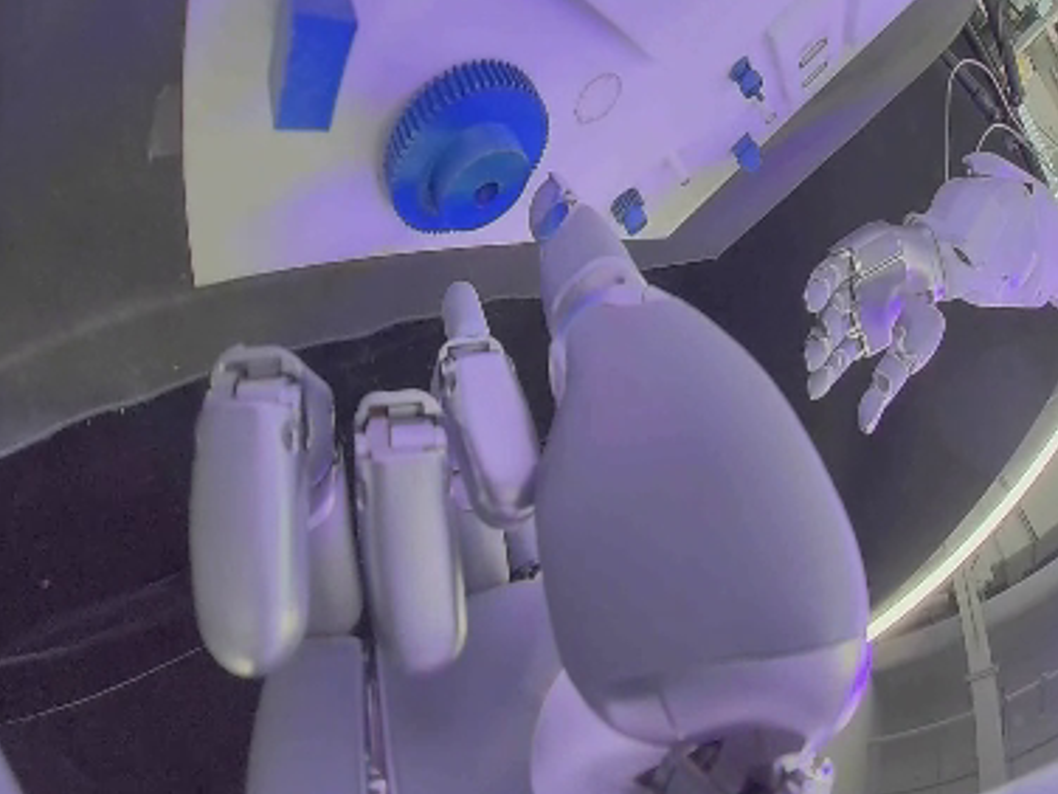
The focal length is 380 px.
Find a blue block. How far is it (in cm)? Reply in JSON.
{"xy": [316, 15], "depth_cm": 4.5}
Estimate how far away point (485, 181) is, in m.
0.119
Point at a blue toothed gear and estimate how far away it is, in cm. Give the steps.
Location: (465, 147)
Endpoints: (424, 229), (507, 63)
Size in the image = √((507 - 424)² + (229 - 63)²) = 186 px
True size ≈ 5.5 cm
Distance = focal length · true size / size in the image = 380 · 5.5 / 186 = 11.2 cm
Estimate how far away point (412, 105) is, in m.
0.100
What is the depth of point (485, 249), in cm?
20.4
